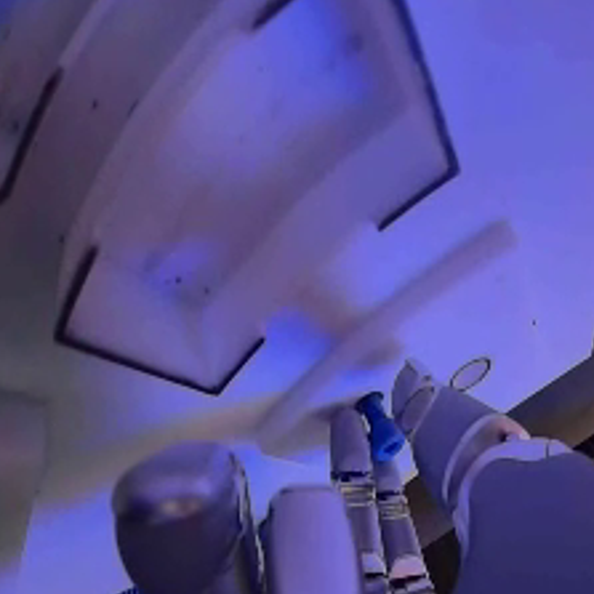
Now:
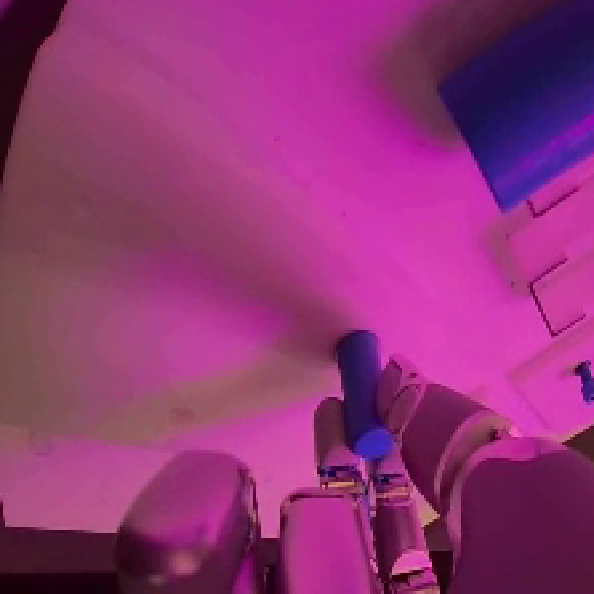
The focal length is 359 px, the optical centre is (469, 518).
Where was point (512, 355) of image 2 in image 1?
[239, 412]
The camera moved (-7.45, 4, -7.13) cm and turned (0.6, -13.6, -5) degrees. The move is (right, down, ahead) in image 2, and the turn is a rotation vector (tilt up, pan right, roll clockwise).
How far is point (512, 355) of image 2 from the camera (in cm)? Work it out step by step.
Match in image 1: (239, 412)
Lens distortion: too large to triangulate
Depth ≈ 19.5 cm
